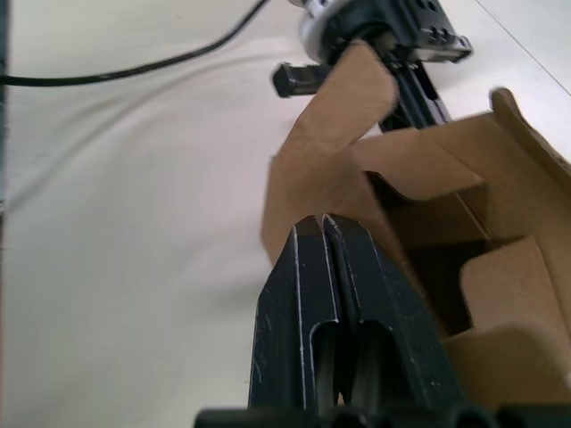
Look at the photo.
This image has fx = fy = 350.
Estimate the distance from the camera to the spot at pixel (x=305, y=195). No need to be exact. Spell it out. -> eleven centimetres
Are the camera and the spot at pixel (x=551, y=241) separated by more than 7 centimetres? Return a boolean. -> true
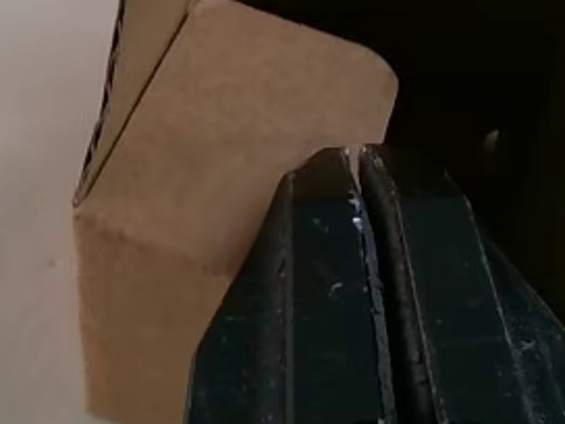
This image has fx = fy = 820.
Estimate the distance from the camera to the spot at pixel (x=310, y=119). No need to be exact. Spell it out. -> eleven centimetres
Are the camera and the spot at pixel (x=138, y=258) separated by more than 17 centimetres? Return a boolean. -> false
